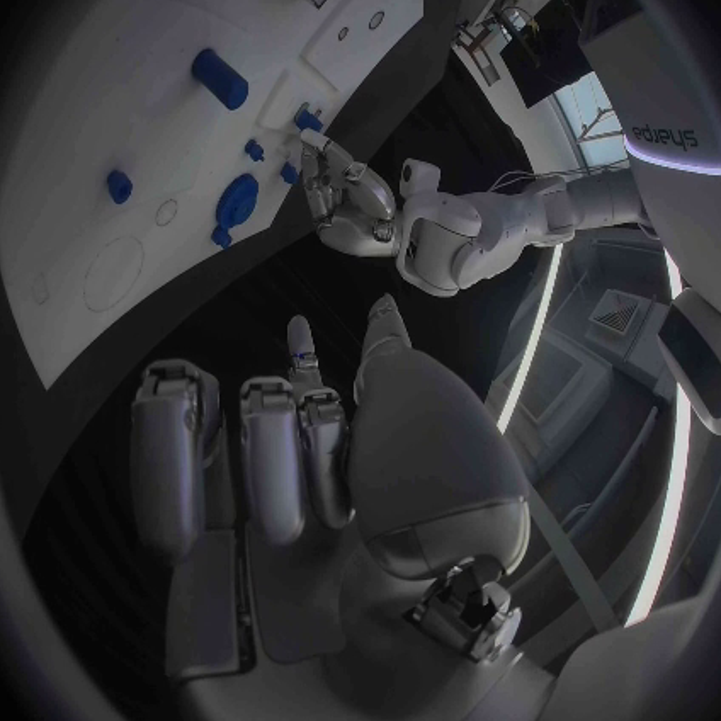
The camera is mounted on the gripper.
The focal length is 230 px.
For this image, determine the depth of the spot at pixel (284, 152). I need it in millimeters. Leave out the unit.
216
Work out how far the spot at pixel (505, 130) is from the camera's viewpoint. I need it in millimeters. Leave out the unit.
1090
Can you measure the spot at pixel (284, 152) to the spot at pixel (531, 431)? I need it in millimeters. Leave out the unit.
2871
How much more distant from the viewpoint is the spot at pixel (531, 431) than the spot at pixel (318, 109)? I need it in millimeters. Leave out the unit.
1902
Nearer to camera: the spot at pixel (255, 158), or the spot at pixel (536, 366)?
spot at pixel (255, 158)
